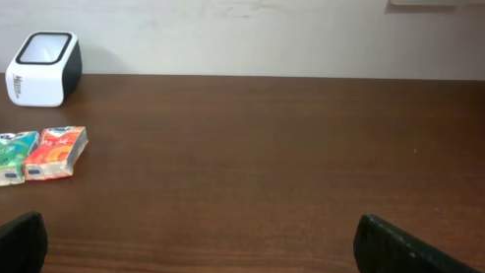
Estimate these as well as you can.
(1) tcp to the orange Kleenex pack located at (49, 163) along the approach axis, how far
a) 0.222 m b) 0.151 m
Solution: a) 0.222 m
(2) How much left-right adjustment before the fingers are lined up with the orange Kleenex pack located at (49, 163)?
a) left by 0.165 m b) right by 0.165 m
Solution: a) left by 0.165 m
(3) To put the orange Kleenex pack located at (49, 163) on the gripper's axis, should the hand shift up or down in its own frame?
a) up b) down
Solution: b) down
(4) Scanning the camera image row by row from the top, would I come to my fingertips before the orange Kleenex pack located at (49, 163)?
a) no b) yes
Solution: a) no
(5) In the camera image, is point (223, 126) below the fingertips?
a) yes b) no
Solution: b) no
